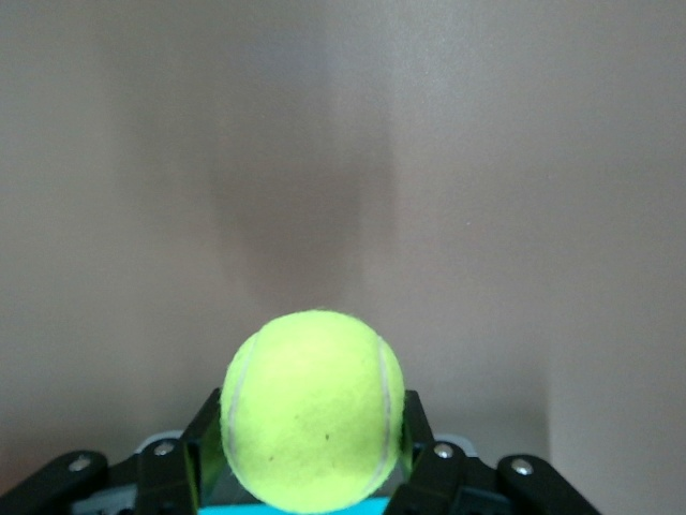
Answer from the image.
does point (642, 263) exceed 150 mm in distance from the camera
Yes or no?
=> yes
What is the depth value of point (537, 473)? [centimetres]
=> 10 cm
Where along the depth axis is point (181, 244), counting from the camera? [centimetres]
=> 22 cm
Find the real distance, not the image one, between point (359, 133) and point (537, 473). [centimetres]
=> 16 cm
